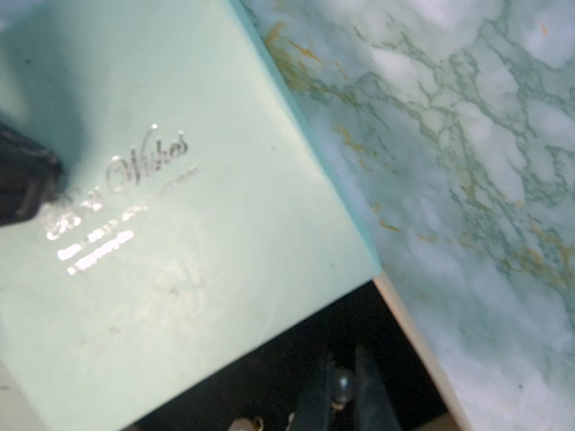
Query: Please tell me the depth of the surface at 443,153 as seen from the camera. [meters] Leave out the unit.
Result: 0.106
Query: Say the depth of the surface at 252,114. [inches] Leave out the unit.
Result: 3.1
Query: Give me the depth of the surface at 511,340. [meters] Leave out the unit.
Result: 0.114
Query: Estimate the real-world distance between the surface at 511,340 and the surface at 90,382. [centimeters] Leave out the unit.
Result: 13.0
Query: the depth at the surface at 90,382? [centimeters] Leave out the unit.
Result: 9.3
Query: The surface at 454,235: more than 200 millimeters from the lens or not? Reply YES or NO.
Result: NO
